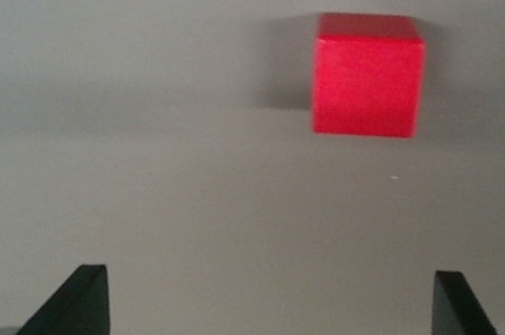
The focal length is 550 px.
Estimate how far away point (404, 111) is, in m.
0.264
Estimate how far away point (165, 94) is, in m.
0.318
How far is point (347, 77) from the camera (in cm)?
26.1
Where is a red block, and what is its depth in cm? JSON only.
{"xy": [369, 57], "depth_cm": 25.7}
